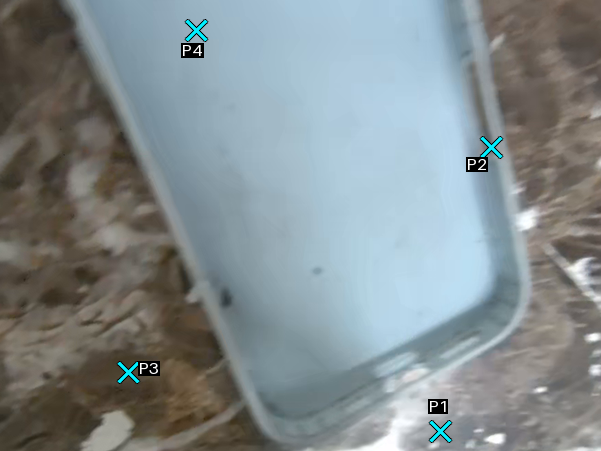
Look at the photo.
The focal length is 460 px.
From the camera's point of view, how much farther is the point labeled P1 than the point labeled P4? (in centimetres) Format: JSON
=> {"estimate_cm": 2.8}
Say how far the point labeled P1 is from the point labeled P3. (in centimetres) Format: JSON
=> {"estimate_cm": 8.3}
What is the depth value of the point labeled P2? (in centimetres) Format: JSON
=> {"estimate_cm": 11.7}
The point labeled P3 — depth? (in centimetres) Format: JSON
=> {"estimate_cm": 10.1}
